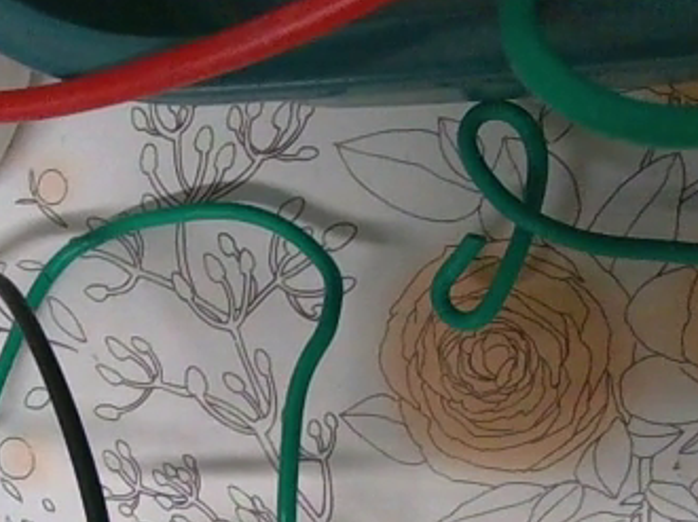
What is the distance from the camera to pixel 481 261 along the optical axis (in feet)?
0.45

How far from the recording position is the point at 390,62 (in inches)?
2.91

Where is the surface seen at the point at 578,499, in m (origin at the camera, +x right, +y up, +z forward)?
(0.037, -0.038, 0.133)

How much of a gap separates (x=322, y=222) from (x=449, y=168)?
2.3cm

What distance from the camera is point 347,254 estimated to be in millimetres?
143

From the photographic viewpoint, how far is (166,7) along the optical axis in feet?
0.45

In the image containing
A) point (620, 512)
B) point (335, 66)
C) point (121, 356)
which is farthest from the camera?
point (121, 356)

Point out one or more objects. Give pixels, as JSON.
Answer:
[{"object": "loose black strand", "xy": [85, 487]}, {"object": "thin green cable", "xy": [318, 337]}]

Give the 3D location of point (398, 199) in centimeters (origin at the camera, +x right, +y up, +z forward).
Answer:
(0.8, 1.0, 14.1)

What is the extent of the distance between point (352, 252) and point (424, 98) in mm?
27

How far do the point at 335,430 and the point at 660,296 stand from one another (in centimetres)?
5.6

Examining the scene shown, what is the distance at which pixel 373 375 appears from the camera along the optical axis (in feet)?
0.46

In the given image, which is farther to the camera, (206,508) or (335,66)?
(206,508)

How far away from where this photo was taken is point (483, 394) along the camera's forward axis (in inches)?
5.39

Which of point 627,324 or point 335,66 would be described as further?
point 627,324

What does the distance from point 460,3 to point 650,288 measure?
0.174 ft

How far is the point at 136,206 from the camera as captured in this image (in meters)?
0.15

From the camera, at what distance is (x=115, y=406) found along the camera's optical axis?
153mm
